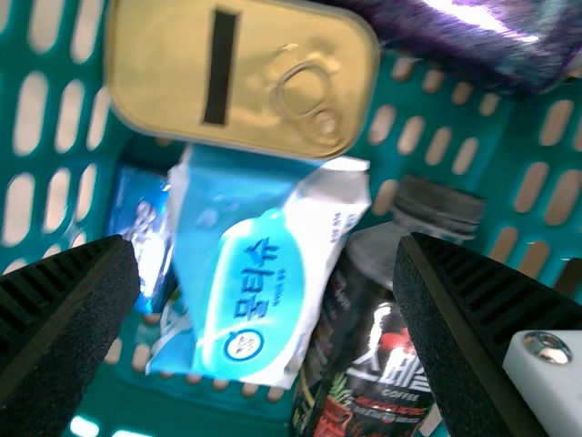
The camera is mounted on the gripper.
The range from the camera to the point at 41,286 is 0.086 m.
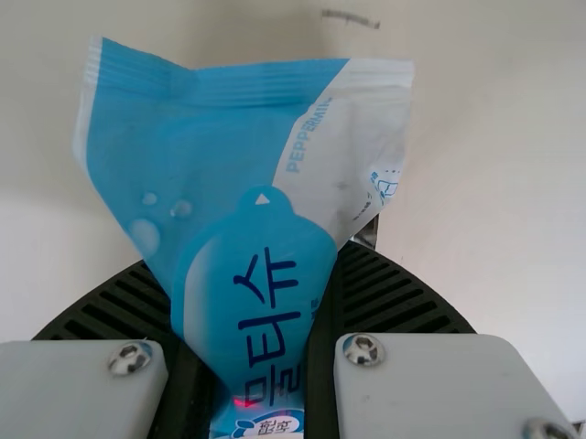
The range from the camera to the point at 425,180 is 0.158 m.
